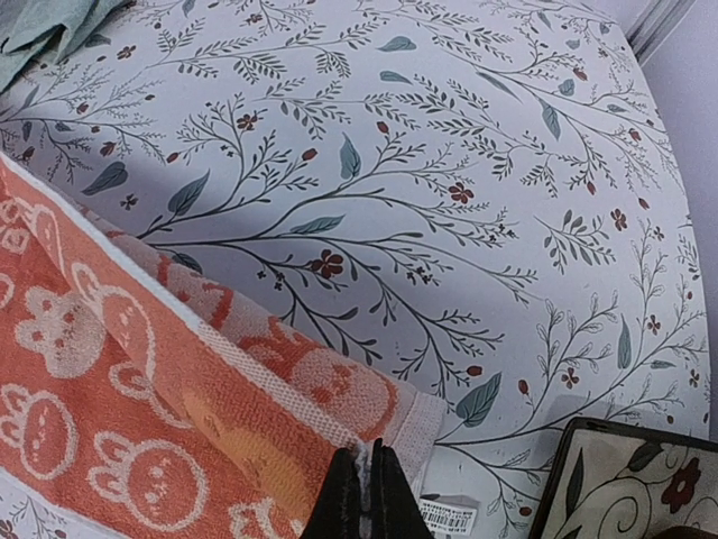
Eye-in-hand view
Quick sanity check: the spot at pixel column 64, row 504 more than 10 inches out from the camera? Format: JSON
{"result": false}
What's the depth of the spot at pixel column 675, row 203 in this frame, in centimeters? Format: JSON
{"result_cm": 25}
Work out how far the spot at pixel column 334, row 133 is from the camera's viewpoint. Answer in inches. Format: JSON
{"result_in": 9}
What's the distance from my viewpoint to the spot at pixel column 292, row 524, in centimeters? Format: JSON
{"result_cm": 15}
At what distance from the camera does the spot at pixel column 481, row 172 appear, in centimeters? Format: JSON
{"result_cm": 23}
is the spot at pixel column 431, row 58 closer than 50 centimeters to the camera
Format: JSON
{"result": true}
